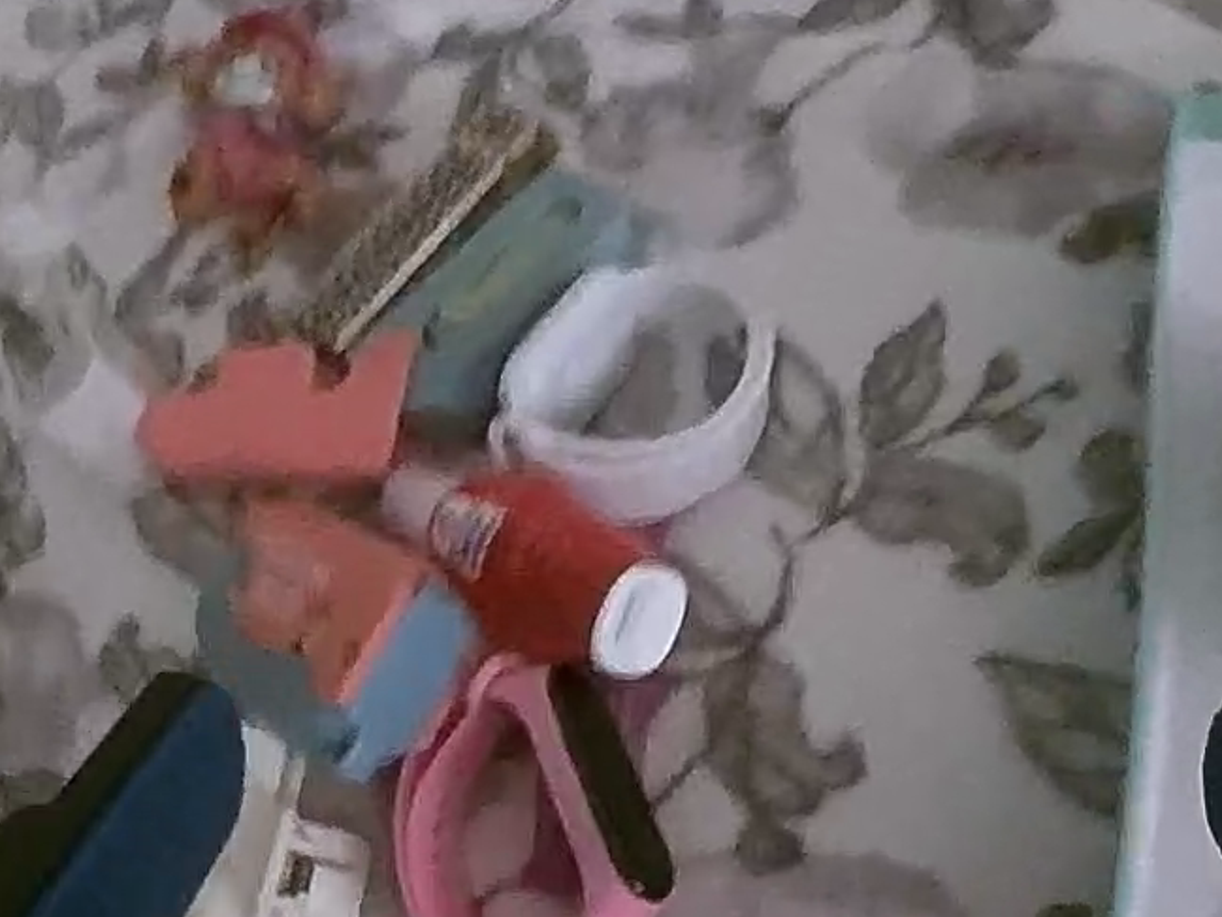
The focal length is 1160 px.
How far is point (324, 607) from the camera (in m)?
0.200
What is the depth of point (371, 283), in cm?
26.8
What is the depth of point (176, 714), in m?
0.093
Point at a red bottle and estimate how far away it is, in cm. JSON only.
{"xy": [552, 582], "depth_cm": 19.7}
